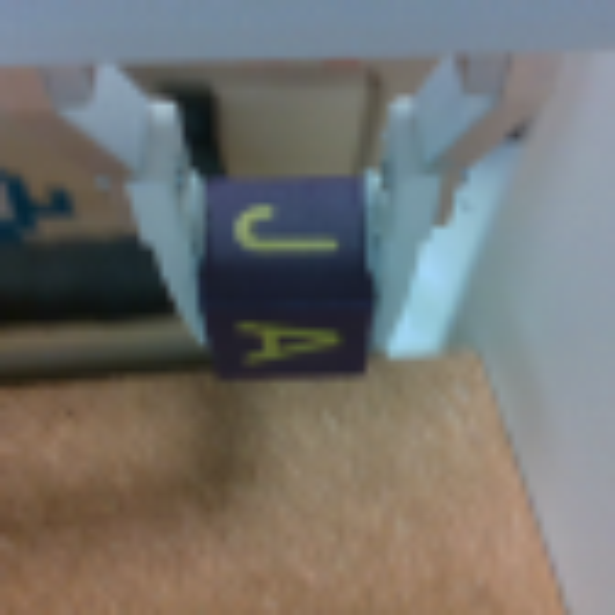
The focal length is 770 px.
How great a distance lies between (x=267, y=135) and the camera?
32.4 cm

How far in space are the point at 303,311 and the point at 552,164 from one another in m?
0.23

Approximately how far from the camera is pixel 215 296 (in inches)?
6.64

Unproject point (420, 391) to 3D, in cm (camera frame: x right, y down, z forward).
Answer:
(5.8, 4.6, 42.4)

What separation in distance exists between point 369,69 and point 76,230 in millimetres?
149

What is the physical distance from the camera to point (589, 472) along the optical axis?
339mm

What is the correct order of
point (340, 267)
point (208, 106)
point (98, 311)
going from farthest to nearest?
point (208, 106), point (98, 311), point (340, 267)

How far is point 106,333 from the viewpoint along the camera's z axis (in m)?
0.40

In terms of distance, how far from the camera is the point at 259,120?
0.32 metres

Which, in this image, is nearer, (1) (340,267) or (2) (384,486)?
(1) (340,267)

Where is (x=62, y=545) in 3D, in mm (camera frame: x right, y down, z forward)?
(-116, 109, 357)

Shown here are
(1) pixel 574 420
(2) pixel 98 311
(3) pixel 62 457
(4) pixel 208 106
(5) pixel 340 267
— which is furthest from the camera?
(3) pixel 62 457

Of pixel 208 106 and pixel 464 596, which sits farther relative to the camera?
pixel 464 596

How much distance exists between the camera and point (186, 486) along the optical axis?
1.244 feet

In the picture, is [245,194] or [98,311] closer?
[245,194]

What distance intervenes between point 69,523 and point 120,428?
0.172 feet

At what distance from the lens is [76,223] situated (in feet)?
1.14

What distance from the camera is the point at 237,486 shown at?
0.38 m

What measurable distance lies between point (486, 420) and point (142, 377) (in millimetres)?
188

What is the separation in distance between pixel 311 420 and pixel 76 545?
0.13 m

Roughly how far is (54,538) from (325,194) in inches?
10.12

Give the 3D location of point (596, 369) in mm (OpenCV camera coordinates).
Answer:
(119, 26, 329)

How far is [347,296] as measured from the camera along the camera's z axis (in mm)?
170
